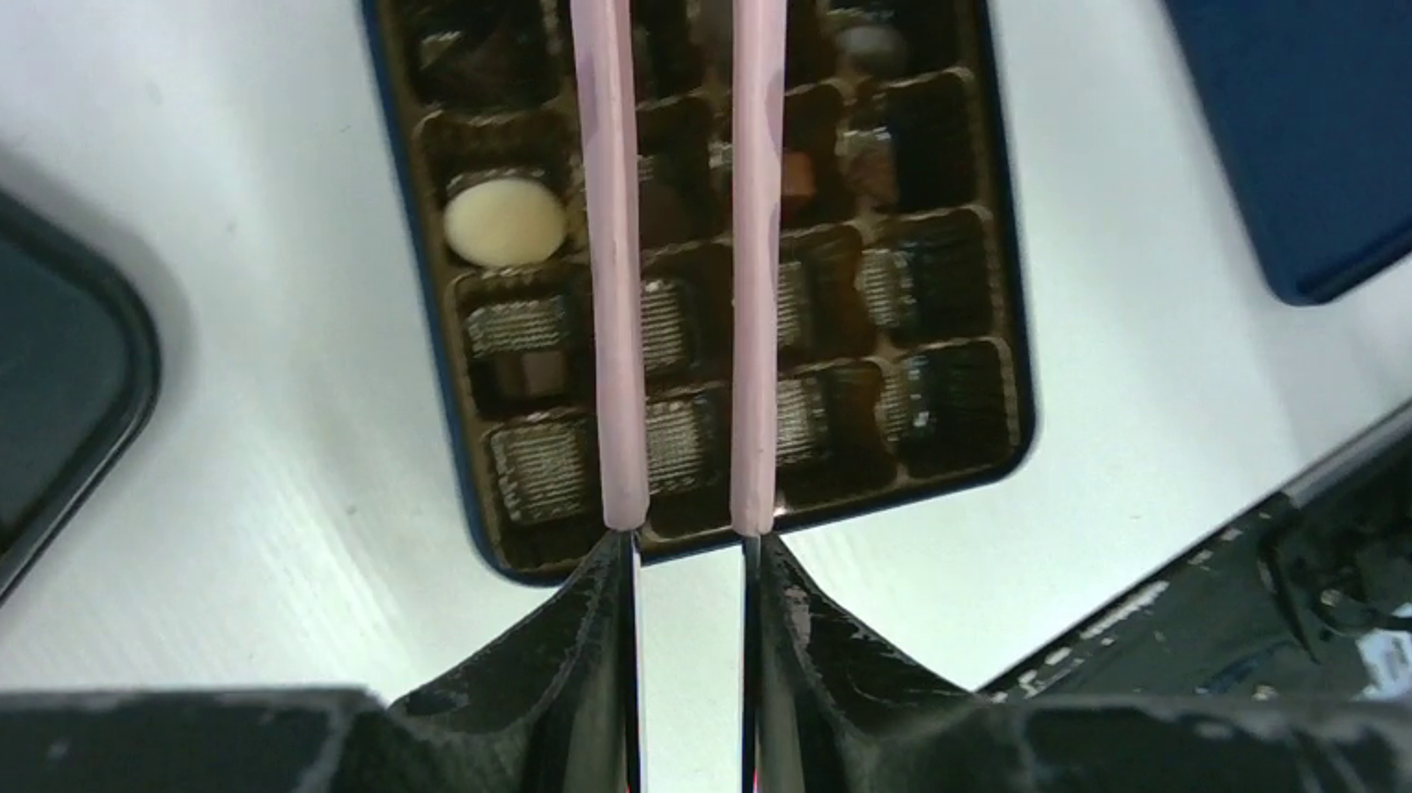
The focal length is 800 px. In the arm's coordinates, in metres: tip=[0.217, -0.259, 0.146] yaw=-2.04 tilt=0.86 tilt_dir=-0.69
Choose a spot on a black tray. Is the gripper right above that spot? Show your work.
Black tray: pixel (30, 327)
Spot straight below the gripper: (600, 478)
Error right in the image ≈ -0.169 m
Error up in the image ≈ 0.051 m
Image right, in the arm's axes = (cos(yaw), sin(yaw)) = (cos(-2.04), sin(-2.04)) = (-0.452, -0.892)
Image up, in the arm's axes = (-sin(yaw), cos(yaw)) = (0.892, -0.452)
Move = error right · image right + error up · image up = -0.169 · (-0.452, -0.892) + 0.051 · (0.892, -0.452) = (0.122, 0.128) m
Target = tip + move = (0.217, -0.259) + (0.122, 0.128) = (0.339, -0.131) m
Length of the move = √(0.122² + 0.128²) = 0.177 m
Lined up (within 0.02 m)? 0.177 ≥ 0.02, so no
